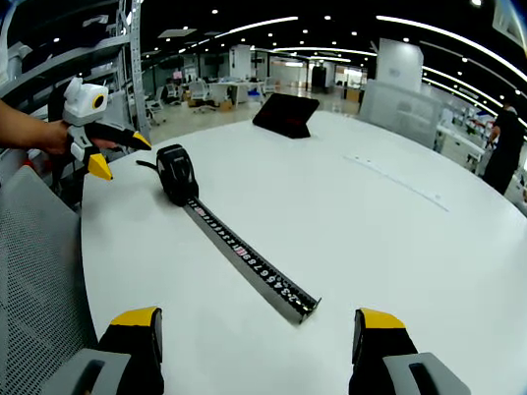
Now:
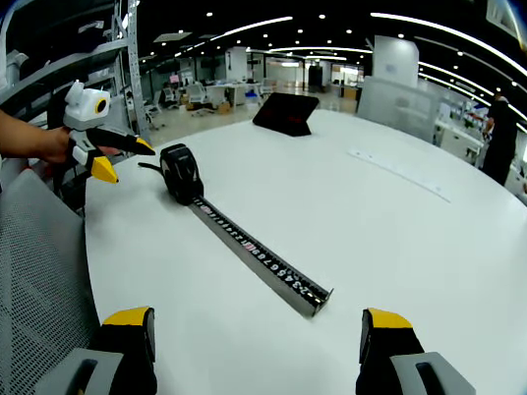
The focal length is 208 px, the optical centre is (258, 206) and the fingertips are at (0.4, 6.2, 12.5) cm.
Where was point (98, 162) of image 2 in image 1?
[94, 160]
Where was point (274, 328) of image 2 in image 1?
[262, 334]
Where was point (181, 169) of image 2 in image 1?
[176, 170]
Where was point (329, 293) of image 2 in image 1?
[317, 302]
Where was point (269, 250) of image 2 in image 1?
[260, 255]
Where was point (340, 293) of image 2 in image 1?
[329, 301]
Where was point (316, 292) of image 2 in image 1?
[304, 300]
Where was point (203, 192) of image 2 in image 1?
[197, 193]
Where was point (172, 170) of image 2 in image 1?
[167, 170]
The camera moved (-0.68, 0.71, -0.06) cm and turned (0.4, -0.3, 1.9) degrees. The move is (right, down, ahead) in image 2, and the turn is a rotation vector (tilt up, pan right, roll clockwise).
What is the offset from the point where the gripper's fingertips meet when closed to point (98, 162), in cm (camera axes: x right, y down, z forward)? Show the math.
Match in image 1: (94, 160)
Lens distortion: too large to triangulate
Depth ≈ 21.7 cm
Right of the camera ≈ -21.7 cm
Down from the camera ≈ -6.0 cm
Offset = (right, down, depth) - fingertips = (-21.7, -6.0, 21.7) - (0.4, 6.2, 12.5) = (-22.1, -12.2, 9.2) cm
Is that point where the fingertips would close? no
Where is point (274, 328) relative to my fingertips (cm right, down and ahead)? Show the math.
Match in image 1: (262, 334)
Lens distortion: too large to triangulate
Depth ≈ 16.1 cm
Right of the camera ≈ 1.4 cm
Down from the camera ≈ 10.7 cm
Offset = (right, down, depth) - fingertips = (1.4, 10.7, 16.1) - (0.4, 6.2, 12.5) = (1.0, 4.5, 3.6) cm
Is that point where the fingertips would close? no
